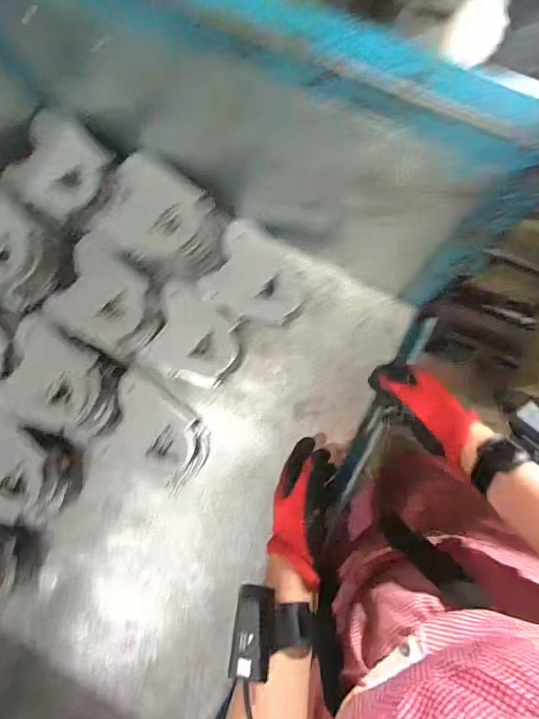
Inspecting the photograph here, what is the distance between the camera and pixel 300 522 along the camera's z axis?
45.4cm

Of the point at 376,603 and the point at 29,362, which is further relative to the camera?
the point at 29,362

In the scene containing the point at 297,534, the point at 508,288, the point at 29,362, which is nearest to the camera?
the point at 297,534

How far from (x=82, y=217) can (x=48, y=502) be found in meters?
0.422

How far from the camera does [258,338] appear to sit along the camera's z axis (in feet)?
2.206

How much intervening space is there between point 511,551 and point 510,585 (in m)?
0.088

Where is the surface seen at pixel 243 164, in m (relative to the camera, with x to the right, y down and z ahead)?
(-0.038, -0.284, 0.619)

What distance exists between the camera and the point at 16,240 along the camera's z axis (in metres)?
0.570

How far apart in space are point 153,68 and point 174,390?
451 mm

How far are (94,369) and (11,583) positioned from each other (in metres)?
0.338

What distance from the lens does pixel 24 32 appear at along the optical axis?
1.789 feet

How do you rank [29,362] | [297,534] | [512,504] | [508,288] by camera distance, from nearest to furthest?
[512,504] < [297,534] < [29,362] < [508,288]

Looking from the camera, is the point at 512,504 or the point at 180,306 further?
the point at 180,306

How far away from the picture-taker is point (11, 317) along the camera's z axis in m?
0.606

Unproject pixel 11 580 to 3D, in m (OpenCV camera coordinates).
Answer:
(-0.377, 0.321, 0.630)

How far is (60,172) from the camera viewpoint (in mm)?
600

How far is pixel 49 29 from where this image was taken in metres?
0.552

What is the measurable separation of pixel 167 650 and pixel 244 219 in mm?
657

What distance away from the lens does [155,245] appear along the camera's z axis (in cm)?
63.7

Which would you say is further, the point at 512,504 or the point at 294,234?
the point at 294,234

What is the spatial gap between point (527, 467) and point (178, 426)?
452mm

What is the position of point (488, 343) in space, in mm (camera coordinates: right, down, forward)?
(659, -48, 1308)

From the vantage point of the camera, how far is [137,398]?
2.126 feet
